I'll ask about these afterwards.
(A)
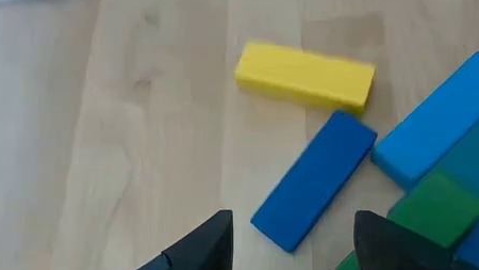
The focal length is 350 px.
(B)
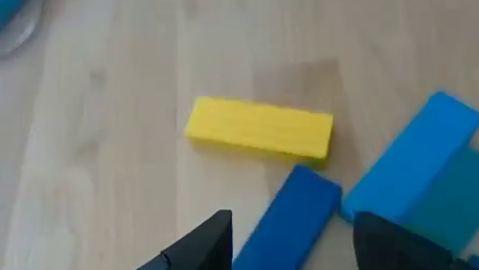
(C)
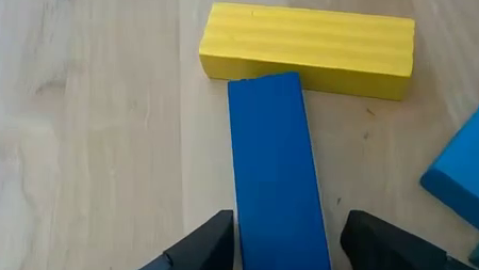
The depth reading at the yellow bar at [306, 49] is 105 millimetres.
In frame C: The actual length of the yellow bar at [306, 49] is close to 65 millimetres.
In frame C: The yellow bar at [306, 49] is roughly 24 millimetres across.
